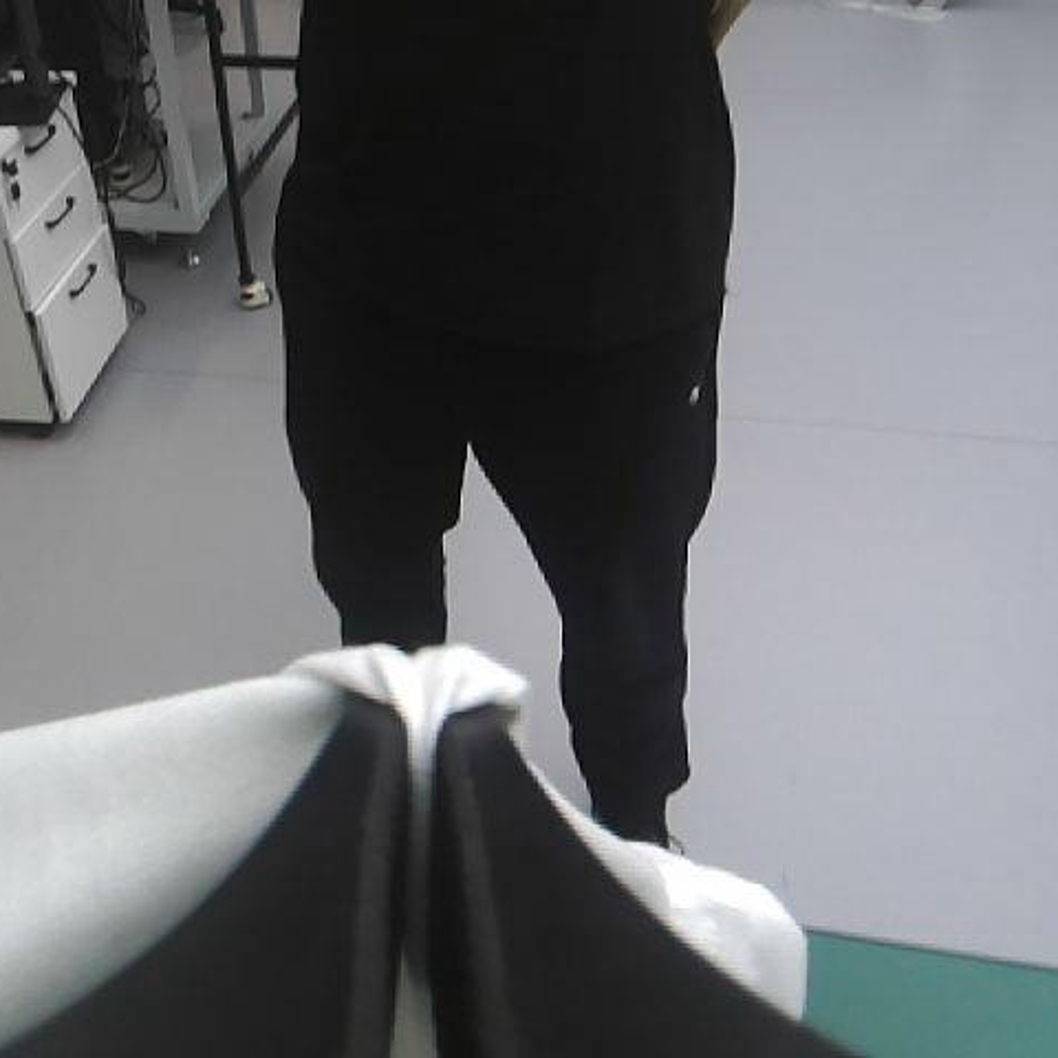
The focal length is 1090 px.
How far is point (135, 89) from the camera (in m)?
2.610
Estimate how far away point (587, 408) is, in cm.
82.5
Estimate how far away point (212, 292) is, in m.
2.643
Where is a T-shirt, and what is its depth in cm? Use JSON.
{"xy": [512, 175], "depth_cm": 72.9}
